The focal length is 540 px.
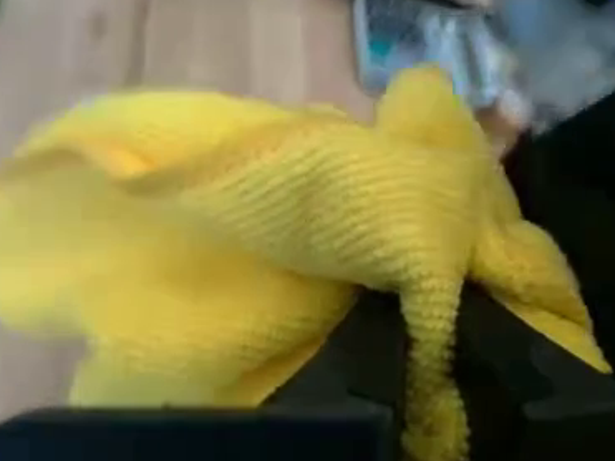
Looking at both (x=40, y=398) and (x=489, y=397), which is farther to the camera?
(x=40, y=398)

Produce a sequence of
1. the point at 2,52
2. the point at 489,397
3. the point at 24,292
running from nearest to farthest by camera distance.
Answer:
1. the point at 489,397
2. the point at 24,292
3. the point at 2,52

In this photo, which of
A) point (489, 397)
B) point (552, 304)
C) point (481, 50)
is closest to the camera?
point (489, 397)

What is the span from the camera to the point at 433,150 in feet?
0.294

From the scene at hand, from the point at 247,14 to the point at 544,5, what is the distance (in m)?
2.555

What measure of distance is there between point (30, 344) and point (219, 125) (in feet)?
0.703

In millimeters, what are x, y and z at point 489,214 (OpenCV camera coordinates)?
(32, -3, 92)

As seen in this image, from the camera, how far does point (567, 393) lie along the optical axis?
2.29 inches

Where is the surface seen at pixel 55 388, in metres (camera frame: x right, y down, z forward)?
(-0.115, 0.073, 0.267)

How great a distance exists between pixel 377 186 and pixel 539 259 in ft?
0.110

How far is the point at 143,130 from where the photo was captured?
0.104 meters

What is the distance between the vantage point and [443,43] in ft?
1.668

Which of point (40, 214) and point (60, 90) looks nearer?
point (40, 214)

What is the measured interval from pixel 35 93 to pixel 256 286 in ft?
0.921

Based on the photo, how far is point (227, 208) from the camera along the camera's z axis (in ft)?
0.299

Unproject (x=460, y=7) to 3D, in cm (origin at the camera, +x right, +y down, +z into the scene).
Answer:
(16.0, -23.4, 53.9)

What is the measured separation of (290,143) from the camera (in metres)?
0.087

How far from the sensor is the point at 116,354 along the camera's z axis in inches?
3.94

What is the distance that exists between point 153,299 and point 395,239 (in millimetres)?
47

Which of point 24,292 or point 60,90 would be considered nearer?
point 24,292

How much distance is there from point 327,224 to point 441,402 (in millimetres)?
31

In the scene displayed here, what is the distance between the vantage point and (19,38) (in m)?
0.329

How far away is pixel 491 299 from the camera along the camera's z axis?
90mm
